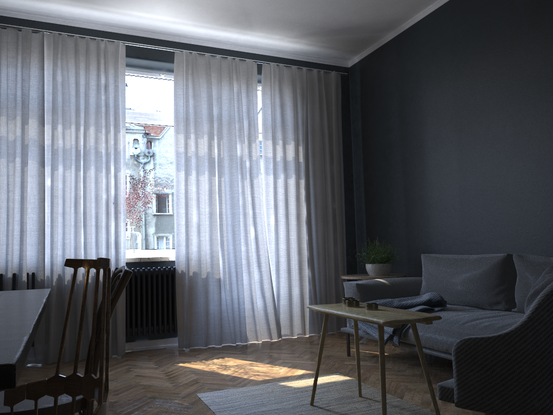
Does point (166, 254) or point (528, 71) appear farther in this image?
point (166, 254)

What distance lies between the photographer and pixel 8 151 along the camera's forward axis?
390cm

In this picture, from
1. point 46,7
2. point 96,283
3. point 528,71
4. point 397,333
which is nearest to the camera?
point 96,283

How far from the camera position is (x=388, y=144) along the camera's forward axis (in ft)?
15.9

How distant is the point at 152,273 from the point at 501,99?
3231mm

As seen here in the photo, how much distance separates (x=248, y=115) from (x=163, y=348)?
2354 mm

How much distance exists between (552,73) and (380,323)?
2.30 metres

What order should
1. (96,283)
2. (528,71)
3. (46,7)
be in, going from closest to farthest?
(96,283), (528,71), (46,7)

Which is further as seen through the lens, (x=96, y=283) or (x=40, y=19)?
(x=40, y=19)

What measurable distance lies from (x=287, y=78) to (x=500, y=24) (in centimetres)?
210

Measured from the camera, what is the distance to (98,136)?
4149mm

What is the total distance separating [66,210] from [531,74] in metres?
3.73

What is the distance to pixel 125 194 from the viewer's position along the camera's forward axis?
14.0ft

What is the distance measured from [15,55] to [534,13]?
4.03m

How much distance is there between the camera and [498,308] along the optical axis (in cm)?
318

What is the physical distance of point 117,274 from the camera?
5.96 feet

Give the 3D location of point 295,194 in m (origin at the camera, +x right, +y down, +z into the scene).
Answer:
(0.19, -0.21, 4.93)

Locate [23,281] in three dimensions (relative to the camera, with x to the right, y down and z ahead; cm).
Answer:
(-203, 53, 384)

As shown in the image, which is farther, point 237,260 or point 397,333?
point 237,260

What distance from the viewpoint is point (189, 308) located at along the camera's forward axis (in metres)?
4.34

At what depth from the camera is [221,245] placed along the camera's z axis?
4505 millimetres

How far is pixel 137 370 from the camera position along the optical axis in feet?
11.7

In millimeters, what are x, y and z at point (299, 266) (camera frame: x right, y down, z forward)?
(233, 523, 4861)
